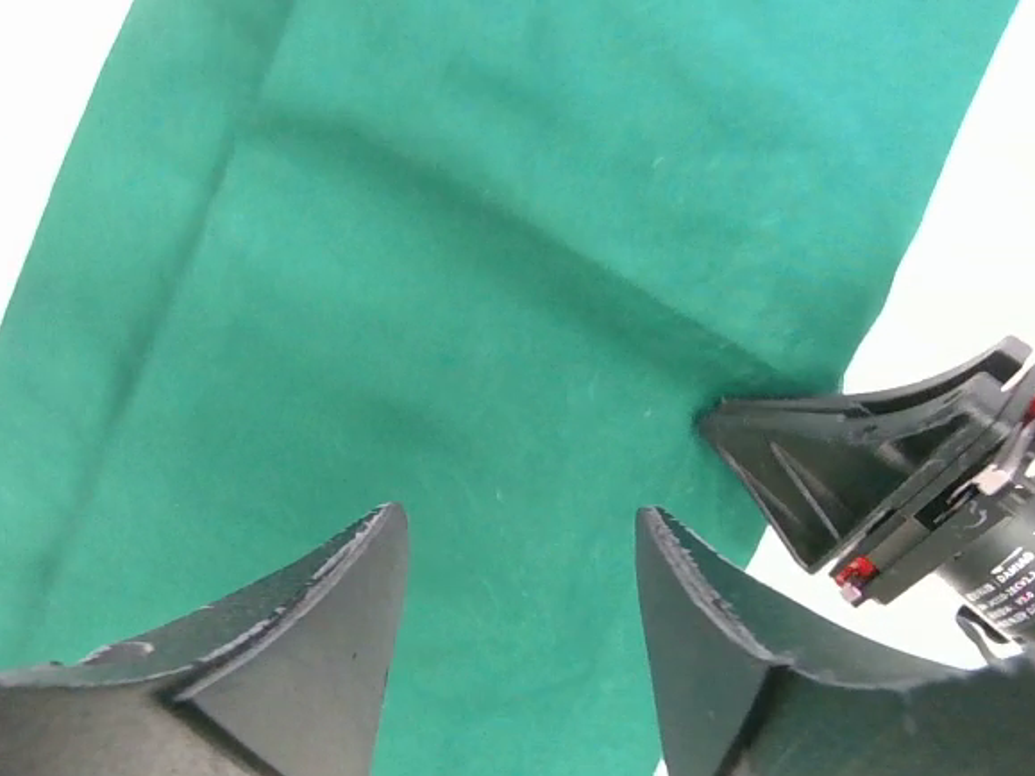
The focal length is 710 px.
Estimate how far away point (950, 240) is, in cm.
35.9
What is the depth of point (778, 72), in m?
0.30
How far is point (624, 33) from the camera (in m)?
0.27
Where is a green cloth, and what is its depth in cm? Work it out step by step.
Location: (440, 258)
Endpoints: (69, 158), (691, 431)
Size in pixels = sqrt((691 - 69)^2 + (431 - 158)^2) = 679 px
Actual size: about 25.8 cm
Distance = focal length * actual size / size in pixels = 710 * 25.8 / 679 = 27.0 cm
